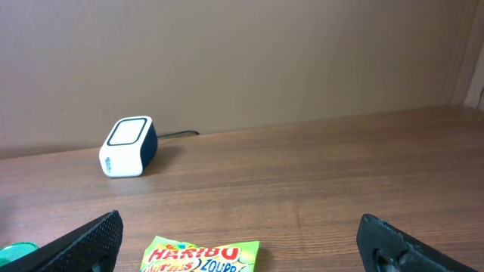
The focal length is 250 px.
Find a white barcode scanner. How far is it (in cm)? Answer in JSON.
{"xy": [130, 146], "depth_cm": 48.2}
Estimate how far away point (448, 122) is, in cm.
53.4
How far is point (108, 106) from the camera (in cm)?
62.0
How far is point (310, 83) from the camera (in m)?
0.59
